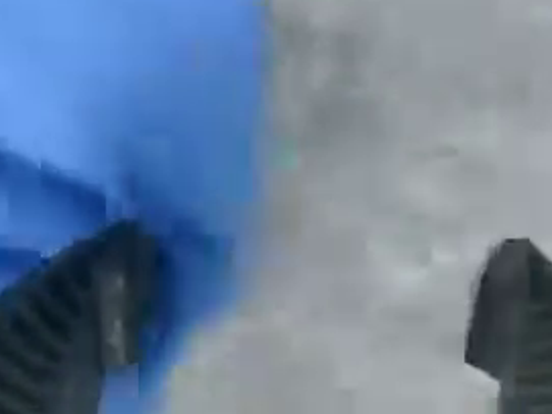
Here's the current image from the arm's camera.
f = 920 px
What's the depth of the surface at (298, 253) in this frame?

About 14.8 cm.

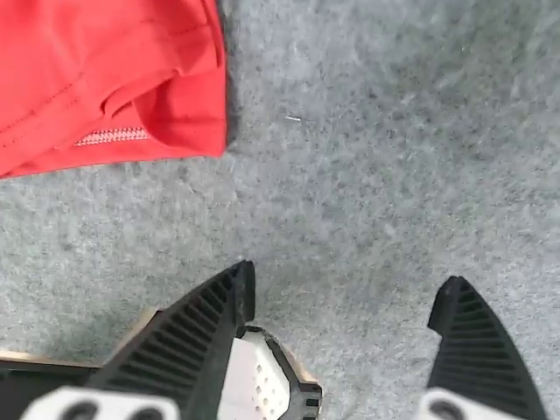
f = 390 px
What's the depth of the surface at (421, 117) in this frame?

About 19.9 cm.

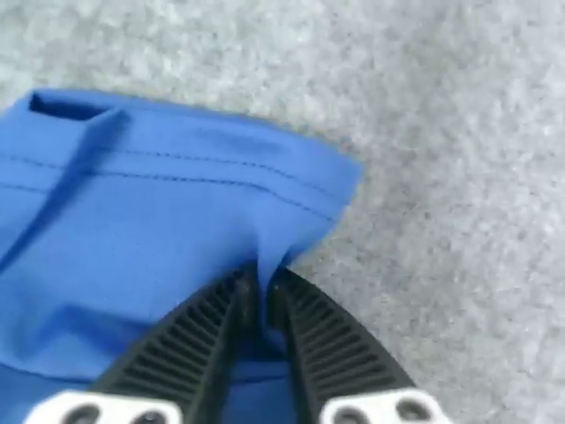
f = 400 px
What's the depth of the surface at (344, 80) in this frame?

About 11.9 cm.

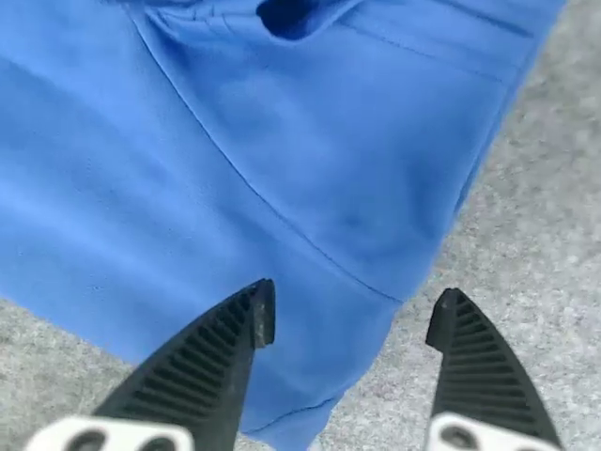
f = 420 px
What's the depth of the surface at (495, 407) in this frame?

About 8.2 cm.

